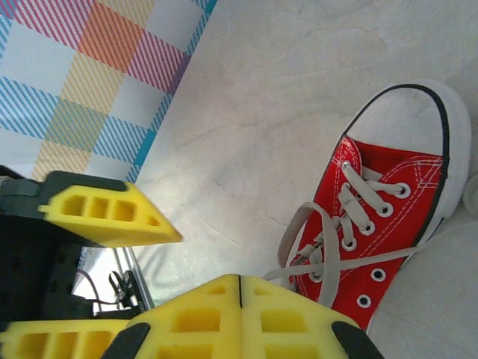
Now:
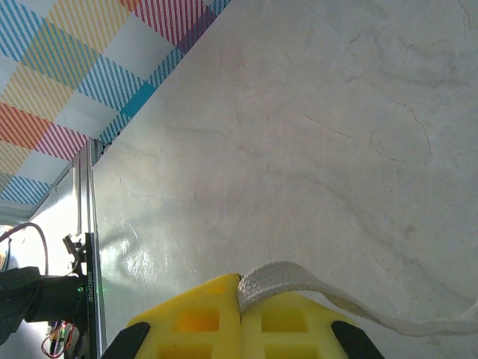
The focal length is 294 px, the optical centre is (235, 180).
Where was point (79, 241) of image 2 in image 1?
[123, 279]
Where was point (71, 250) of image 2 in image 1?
[117, 285]
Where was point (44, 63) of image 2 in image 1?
[63, 134]
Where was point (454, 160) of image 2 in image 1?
[404, 38]
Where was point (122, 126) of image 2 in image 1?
[137, 174]
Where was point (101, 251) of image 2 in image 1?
[146, 279]
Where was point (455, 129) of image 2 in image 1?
[395, 20]
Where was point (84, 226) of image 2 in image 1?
[124, 266]
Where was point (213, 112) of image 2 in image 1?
[211, 115]
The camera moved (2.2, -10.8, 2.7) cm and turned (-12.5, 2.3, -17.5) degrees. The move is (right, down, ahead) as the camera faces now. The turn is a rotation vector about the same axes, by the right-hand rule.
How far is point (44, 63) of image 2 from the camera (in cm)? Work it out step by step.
Match in image 1: (63, 134)
Lens distortion: small
Corrected for the turn = (63, 134) rotated by (12.5, -2.3, 17.5) degrees = (66, 5)
Disparity in y = 5 − 63 = -58 px
Pixels from centre = 5 − 180 = -175 px
Depth = (focal length × move down − pixels from centre × move ahead) ÷ disparity = (294 × (-10.8) − (-175) × 2.7) ÷ (-58) = (-3175.2 − (-472.5)) ÷ (-58) = -2702.7 ÷ (-58) = 46.6 cm
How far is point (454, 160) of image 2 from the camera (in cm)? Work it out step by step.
Match in image 1: (404, 38)
Lens distortion: small
Corrected for the turn = (404, 38) rotated by (12.5, -2.3, 17.5) degrees = (455, 20)
Disparity in y = 20 − 160 = -140 px
Pixels from centre = 20 − 180 = -160 px
Depth = (focal length × move down − pixels from centre × move ahead) ÷ disparity = (294 × (-10.8) − (-160) × 2.7) ÷ (-140) = (-3175.2 − (-432)) ÷ (-140) = -2743.2 ÷ (-140) = 19.6 cm
